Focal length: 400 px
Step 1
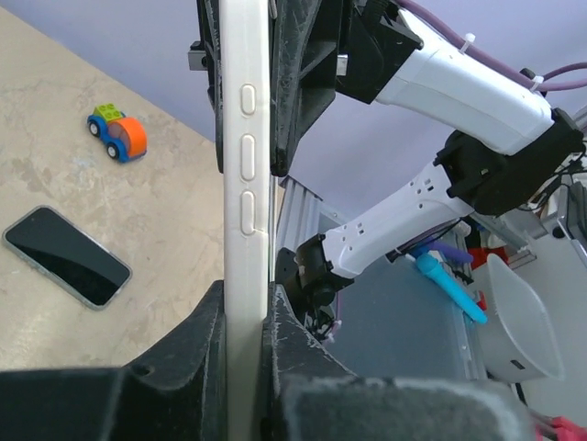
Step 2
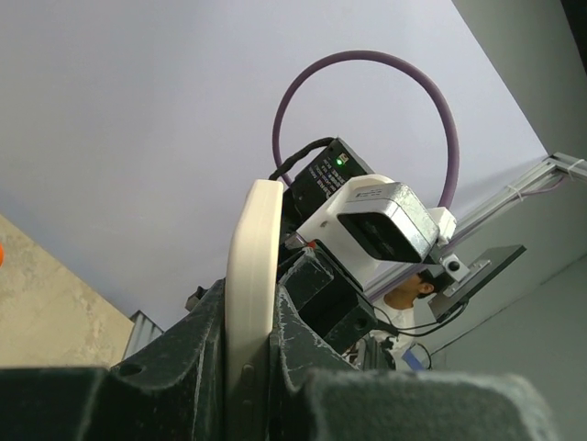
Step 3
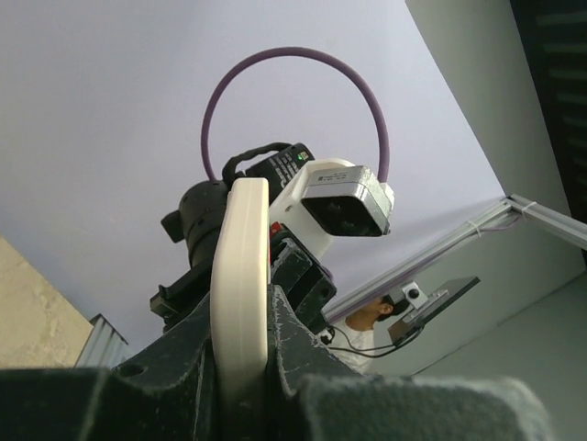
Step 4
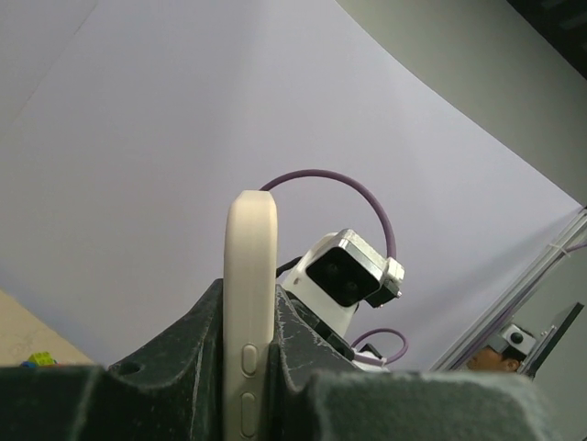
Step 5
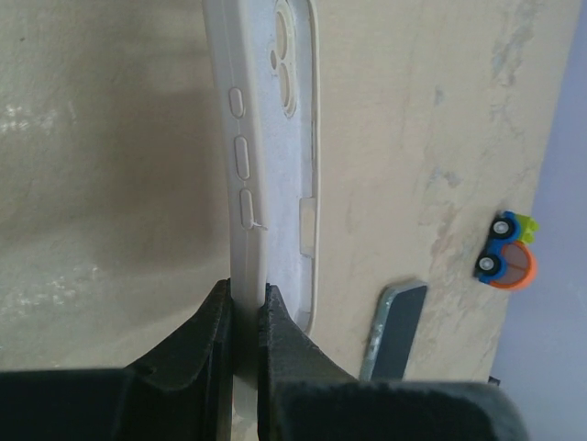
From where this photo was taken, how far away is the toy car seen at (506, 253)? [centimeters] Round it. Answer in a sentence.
From the lens, the toy car seen at (506, 253) is about 50 centimeters away.
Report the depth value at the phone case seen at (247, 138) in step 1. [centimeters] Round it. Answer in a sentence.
From the lens, the phone case seen at (247, 138) in step 1 is about 10 centimeters away.
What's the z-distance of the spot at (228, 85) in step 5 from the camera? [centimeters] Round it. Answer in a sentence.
The photo places the spot at (228, 85) in step 5 at a depth of 11 centimeters.
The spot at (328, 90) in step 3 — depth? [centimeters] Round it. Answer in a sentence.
The range from the camera to the spot at (328, 90) in step 3 is 79 centimeters.
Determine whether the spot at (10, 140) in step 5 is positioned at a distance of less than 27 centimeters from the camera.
Yes.
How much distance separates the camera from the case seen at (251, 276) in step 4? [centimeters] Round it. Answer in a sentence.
Seen from the camera, the case seen at (251, 276) in step 4 lies at a depth of 9 centimeters.
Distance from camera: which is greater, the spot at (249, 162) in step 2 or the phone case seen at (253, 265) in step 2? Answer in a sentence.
Of the spot at (249, 162) in step 2 and the phone case seen at (253, 265) in step 2, the camera is farther from the spot at (249, 162) in step 2.
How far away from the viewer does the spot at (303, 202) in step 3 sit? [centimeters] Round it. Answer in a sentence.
The depth of the spot at (303, 202) in step 3 is 24 centimeters.
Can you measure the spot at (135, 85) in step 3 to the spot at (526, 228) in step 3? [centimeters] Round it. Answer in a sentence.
Going straight from the spot at (135, 85) in step 3 to the spot at (526, 228) in step 3 covers 283 centimeters.
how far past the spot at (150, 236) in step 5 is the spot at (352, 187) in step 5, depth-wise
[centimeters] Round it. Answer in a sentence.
How much farther the spot at (352, 187) in step 5 is than the spot at (150, 236) in step 5 from the camera: 10 centimeters.
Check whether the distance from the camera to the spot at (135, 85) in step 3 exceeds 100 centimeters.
No.
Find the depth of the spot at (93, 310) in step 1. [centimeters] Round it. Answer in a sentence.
The spot at (93, 310) in step 1 has a depth from the camera of 47 centimeters.
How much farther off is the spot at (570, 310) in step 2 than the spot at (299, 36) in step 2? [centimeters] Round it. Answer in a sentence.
The spot at (570, 310) in step 2 is more remote from the camera than the spot at (299, 36) in step 2 by 202 centimeters.
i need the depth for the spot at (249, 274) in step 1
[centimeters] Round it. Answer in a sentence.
Relative to the camera, the spot at (249, 274) in step 1 sits at a depth of 11 centimeters.
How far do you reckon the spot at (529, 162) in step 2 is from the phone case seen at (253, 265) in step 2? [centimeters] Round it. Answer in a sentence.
As the crow flies, the spot at (529, 162) in step 2 to the phone case seen at (253, 265) in step 2 is 93 centimeters.
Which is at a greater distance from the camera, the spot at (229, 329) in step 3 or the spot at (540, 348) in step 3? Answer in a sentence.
Of the spot at (229, 329) in step 3 and the spot at (540, 348) in step 3, the more distant from the viewpoint is the spot at (540, 348) in step 3.
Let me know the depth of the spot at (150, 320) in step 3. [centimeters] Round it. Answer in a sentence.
The z-distance from the camera to the spot at (150, 320) in step 3 is 88 centimeters.
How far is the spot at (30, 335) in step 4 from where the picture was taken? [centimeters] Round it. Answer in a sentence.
From where the picture was taken, the spot at (30, 335) in step 4 is about 75 centimeters away.
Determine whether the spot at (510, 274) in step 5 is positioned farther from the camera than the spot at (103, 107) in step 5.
Yes.
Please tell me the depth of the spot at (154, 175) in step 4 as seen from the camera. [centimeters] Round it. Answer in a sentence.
The distance between the lens and the spot at (154, 175) in step 4 is 82 centimeters.
